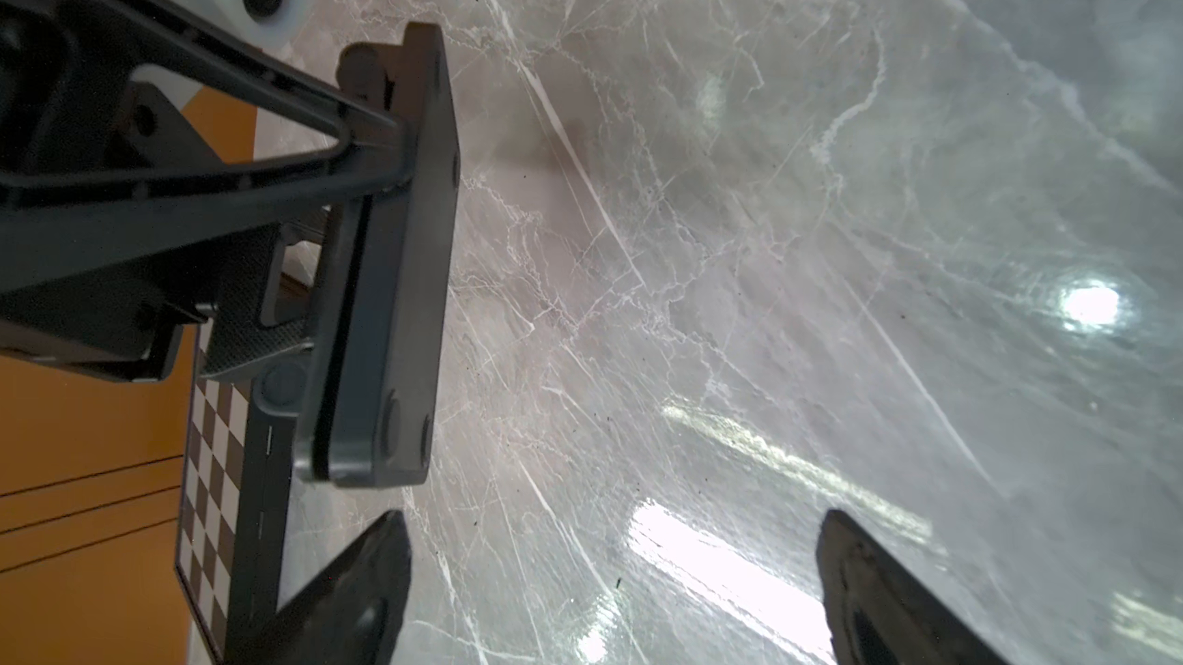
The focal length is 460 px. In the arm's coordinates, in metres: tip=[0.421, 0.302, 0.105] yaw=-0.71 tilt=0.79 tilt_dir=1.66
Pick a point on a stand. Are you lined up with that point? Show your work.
Stand: at (383, 298)
Going straight down, the gripper lands at: (761, 434)
Error right in the image ≈ -0.041 m
Error up in the image ≈ 0.046 m
Image right, in the arm's axes = (cos(yaw), sin(yaw)) = (cos(-0.71), sin(-0.71)) = (0.758, -0.652)
Image up, in the arm's axes = (-sin(yaw), cos(yaw)) = (0.652, 0.758)
Move = error right × image right + error up × image up = -0.041 × (0.758, -0.652) + 0.046 × (0.652, 0.758) = (-0.001, 0.062) m
New position = tip + move = (0.421, 0.302) + (-0.001, 0.062) = (0.420, 0.364) m
Length of the move = √((-0.001)² + 0.062²) = 0.062 m
Lined up (within 0.02 m)? 0.062 ≥ 0.02, so no
